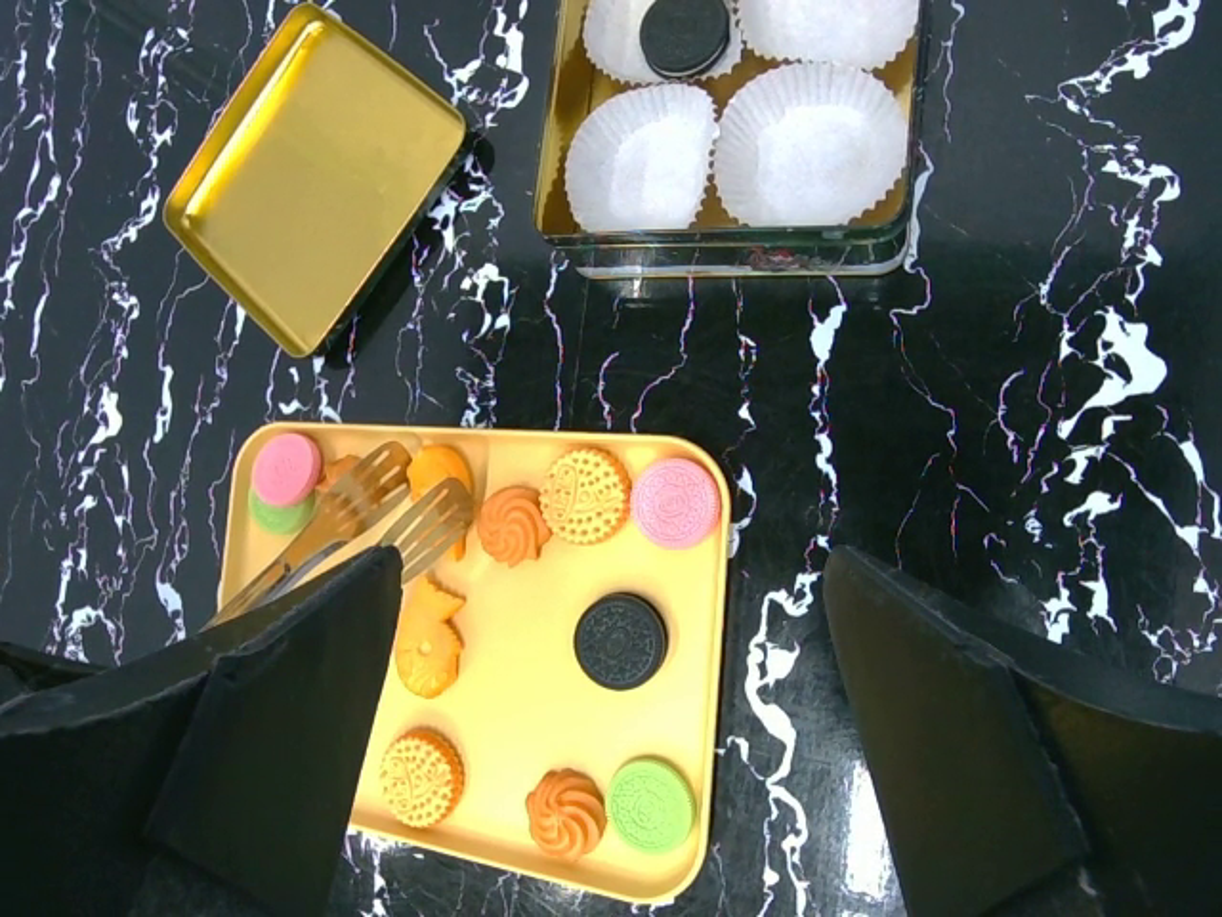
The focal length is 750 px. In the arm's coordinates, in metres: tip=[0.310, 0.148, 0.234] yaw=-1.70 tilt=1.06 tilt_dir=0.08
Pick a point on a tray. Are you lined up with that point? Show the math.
Tray: at (524, 715)
Going straight down, the gripper lands at: (779, 571)
Error right in the image ≈ -0.134 m
Error up in the image ≈ -0.073 m
Image right, in the arm's axes = (cos(yaw), sin(yaw)) = (cos(-1.70), sin(-1.70)) = (-0.129, -0.992)
Image up, in the arm's axes = (-sin(yaw), cos(yaw)) = (0.992, -0.129)
Move = error right × image right + error up × image up = -0.134 × (-0.129, -0.992) + (-0.073) × (0.992, -0.129) = (-0.055, 0.142) m
Goal = tip + move = (0.310, 0.148) + (-0.055, 0.142) = (0.255, 0.290) m
Length of the move = √((-0.055)² + 0.142²) = 0.152 m
Lined up (within 0.02 m)? 0.152 ≥ 0.02, so no
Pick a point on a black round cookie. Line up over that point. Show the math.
Black round cookie: at (621, 631)
Going straight down, the gripper lands at: (779, 571)
Error right in the image ≈ -0.075 m
Error up in the image ≈ -0.028 m
Image right, in the arm's axes = (cos(yaw), sin(yaw)) = (cos(-1.70), sin(-1.70)) = (-0.129, -0.992)
Image up, in the arm's axes = (-sin(yaw), cos(yaw)) = (0.992, -0.129)
Move = error right × image right + error up × image up = -0.075 × (-0.129, -0.992) + (-0.028) × (0.992, -0.129) = (-0.018, 0.078) m
Goal = tip + move = (0.310, 0.148) + (-0.018, 0.078) = (0.292, 0.226) m
Length of the move = √((-0.018)² + 0.078²) = 0.080 m
Lined up to begin with (within 0.02 m)? 0.080 ≥ 0.02, so no
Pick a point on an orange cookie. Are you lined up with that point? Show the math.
Orange cookie: at (422, 778)
Going straight down, the gripper lands at: (779, 571)
Error right in the image ≈ -0.189 m
Error up in the image ≈ -0.106 m
Image right, in the arm's axes = (cos(yaw), sin(yaw)) = (cos(-1.70), sin(-1.70)) = (-0.129, -0.992)
Image up, in the arm's axes = (-sin(yaw), cos(yaw)) = (0.992, -0.129)
Move = error right × image right + error up × image up = -0.189 × (-0.129, -0.992) + (-0.106) × (0.992, -0.129) = (-0.081, 0.201) m
Goal = tip + move = (0.310, 0.148) + (-0.081, 0.201) = (0.229, 0.349) m
Length of the move = √((-0.081)² + 0.201²) = 0.217 m
Lined up (within 0.02 m)? 0.217 ≥ 0.02, so no
